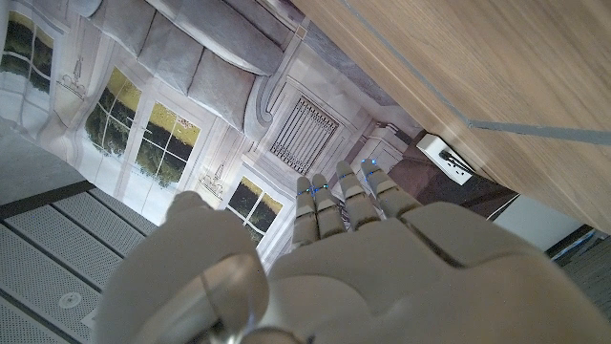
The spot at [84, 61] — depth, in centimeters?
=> Approximately 72.1 centimeters.
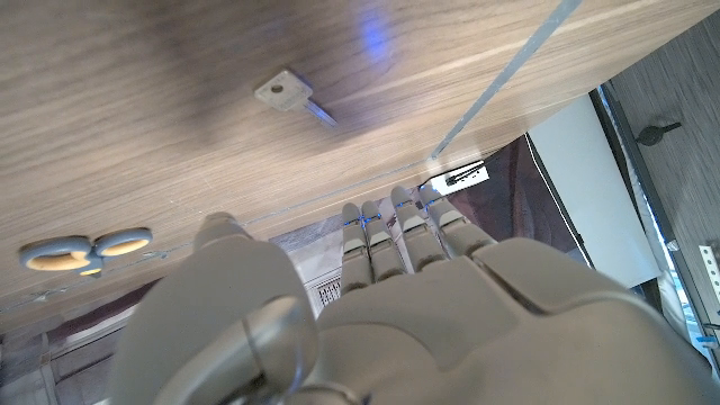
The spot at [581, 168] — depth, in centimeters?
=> Approximately 138.9 centimeters.
